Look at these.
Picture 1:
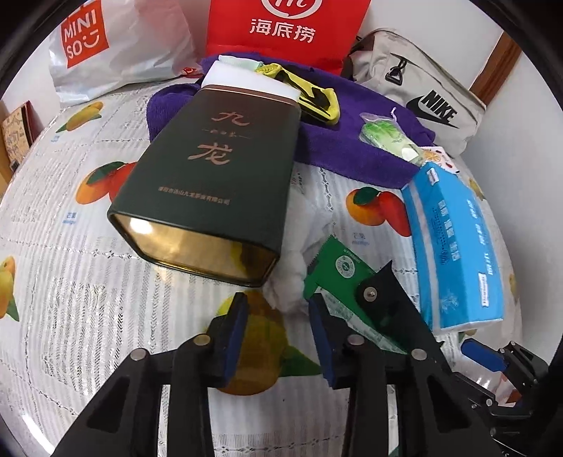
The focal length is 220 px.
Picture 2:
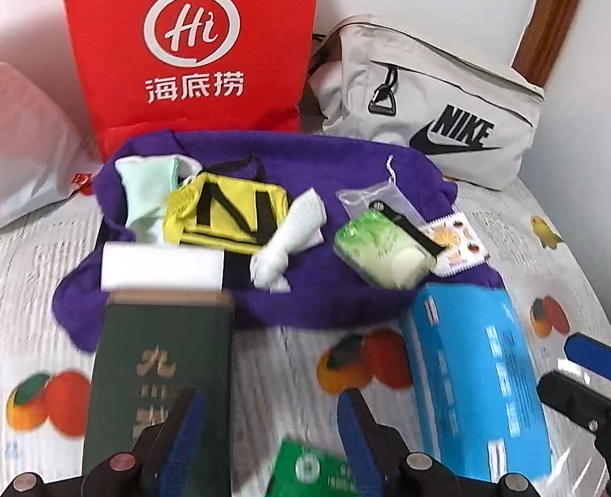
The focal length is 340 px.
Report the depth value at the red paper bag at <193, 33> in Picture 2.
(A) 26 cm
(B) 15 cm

(A) 26 cm

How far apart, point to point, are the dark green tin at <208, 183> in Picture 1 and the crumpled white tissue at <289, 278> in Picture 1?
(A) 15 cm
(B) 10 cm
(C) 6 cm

(C) 6 cm

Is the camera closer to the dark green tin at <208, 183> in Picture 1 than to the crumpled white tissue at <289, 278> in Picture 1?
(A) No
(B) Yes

(B) Yes

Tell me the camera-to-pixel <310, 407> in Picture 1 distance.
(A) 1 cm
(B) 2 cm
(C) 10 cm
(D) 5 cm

(C) 10 cm

